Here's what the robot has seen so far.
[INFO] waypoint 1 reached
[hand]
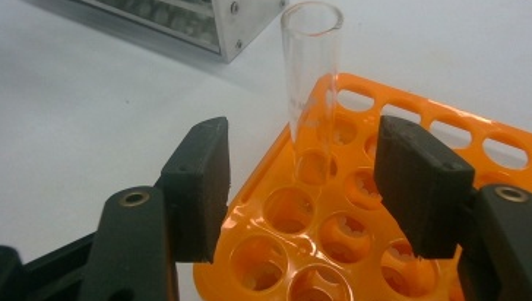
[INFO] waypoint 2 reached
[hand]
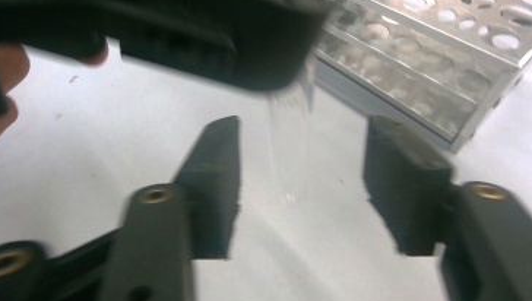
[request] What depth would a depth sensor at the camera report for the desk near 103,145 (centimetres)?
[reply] Roughly 22.7 centimeters.
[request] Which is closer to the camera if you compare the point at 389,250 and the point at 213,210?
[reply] Pretty sure it's the point at 213,210.
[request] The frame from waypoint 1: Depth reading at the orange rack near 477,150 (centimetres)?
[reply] The depth is 12.8 centimeters.
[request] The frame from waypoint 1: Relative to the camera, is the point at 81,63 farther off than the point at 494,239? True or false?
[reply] True.
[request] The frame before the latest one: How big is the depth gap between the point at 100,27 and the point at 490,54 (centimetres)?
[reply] Looks like 4.7 centimeters.
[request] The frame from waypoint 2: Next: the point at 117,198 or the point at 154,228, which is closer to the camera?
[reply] It's the point at 154,228.
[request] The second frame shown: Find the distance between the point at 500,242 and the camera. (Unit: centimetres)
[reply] Roughly 5.6 centimeters from the viewpoint.
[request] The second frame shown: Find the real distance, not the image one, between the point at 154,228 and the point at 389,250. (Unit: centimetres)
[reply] 14.5 centimeters or so.
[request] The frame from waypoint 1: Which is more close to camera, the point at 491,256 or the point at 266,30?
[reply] The point at 491,256.
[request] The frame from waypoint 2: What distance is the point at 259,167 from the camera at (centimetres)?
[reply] About 20.7 centimeters.
